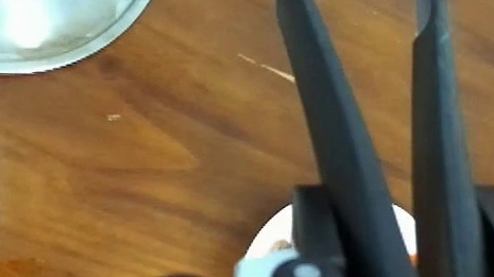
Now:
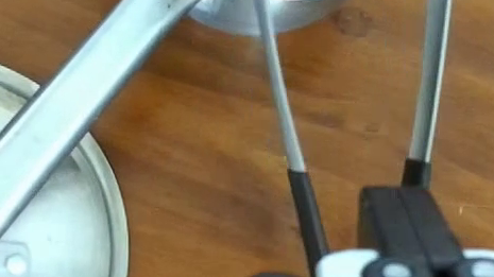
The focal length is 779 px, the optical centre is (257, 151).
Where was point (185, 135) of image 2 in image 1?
out of view
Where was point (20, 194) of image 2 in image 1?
out of view
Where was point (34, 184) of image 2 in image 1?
out of view
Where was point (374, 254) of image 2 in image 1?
on the gripper
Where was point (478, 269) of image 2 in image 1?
on the gripper
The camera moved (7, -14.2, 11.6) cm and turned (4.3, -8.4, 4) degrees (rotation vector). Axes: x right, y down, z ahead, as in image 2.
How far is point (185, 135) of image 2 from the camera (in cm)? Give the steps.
Match in image 1: out of view, so can't triangulate
Estimated depth ~ 39.2 cm
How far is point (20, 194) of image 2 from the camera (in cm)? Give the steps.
Match in image 1: out of view, so can't triangulate
Estimated depth ~ 27.3 cm
